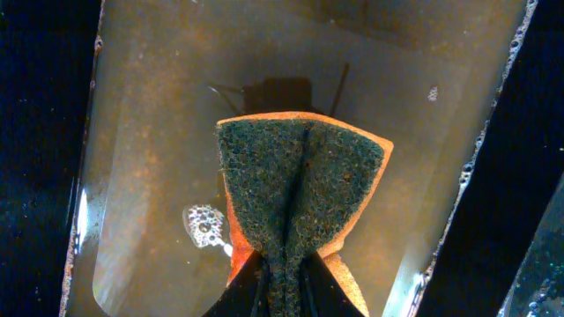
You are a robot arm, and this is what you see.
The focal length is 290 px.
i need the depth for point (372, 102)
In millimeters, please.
127
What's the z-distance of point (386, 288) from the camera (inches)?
6
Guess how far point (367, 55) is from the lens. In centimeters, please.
12
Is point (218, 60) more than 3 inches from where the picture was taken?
Yep.
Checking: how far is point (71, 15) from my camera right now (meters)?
0.10
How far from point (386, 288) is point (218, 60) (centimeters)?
14
